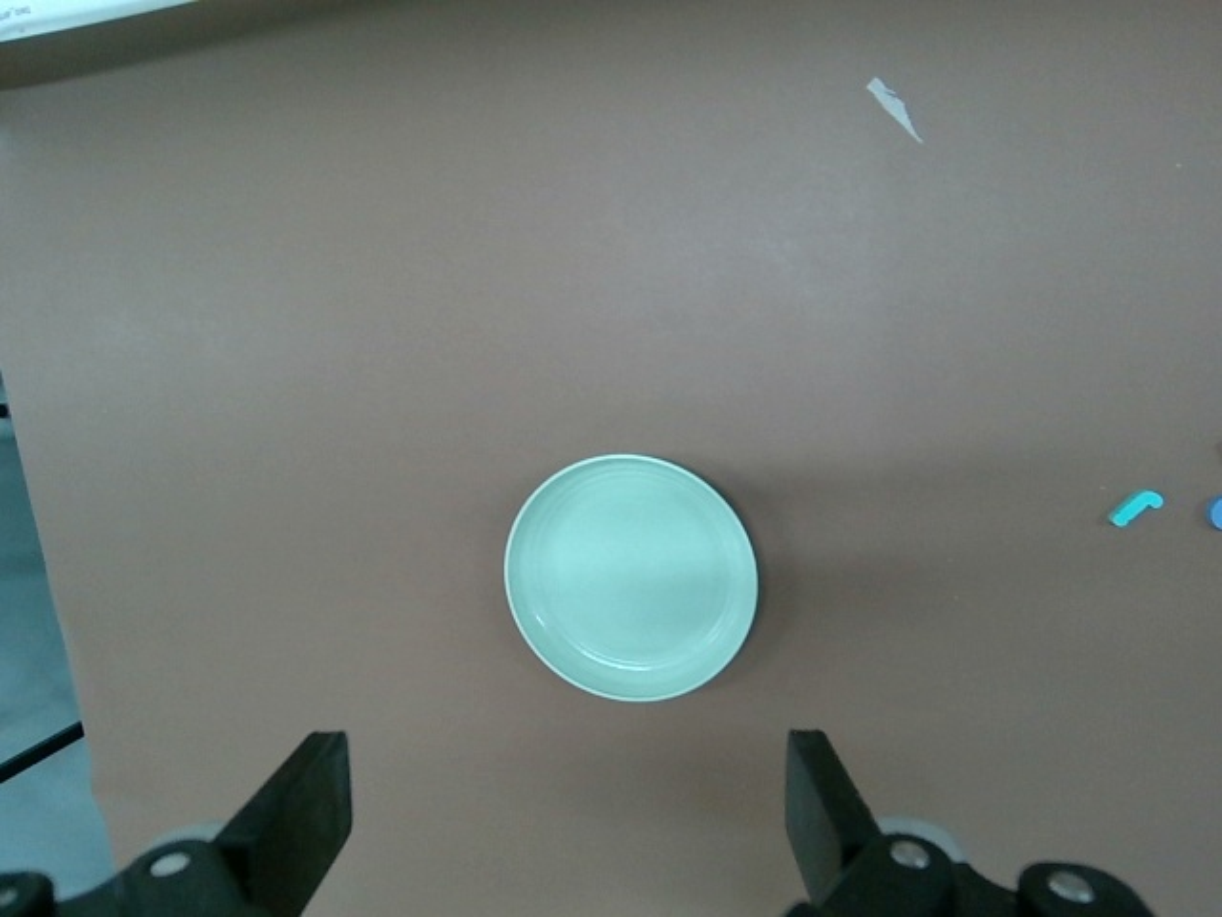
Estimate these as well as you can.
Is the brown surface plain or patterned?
Plain
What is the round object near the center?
A light green plate
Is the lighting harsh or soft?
Soft and fairly dim
For a 20 in opening, is the green plate @ x=631, y=579 narrow enough?
Yes
